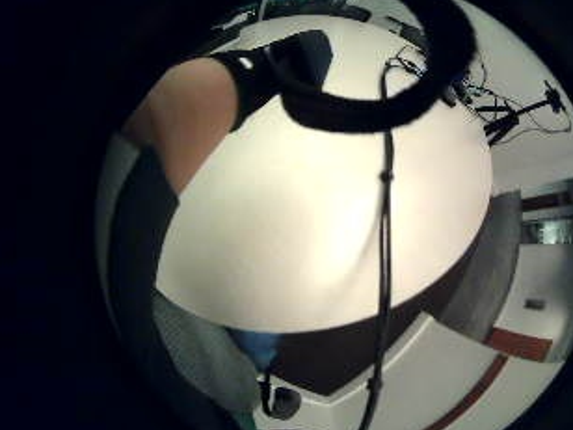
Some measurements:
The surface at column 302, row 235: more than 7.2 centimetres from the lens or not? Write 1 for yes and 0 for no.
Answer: 1
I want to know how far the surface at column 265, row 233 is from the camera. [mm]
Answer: 147 millimetres
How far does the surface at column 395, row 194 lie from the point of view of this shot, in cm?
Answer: 14.2 centimetres
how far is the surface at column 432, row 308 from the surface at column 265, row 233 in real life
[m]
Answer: 1.609 metres
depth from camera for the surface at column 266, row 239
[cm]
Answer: 14.6 centimetres
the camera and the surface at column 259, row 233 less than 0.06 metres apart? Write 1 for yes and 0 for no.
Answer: 0
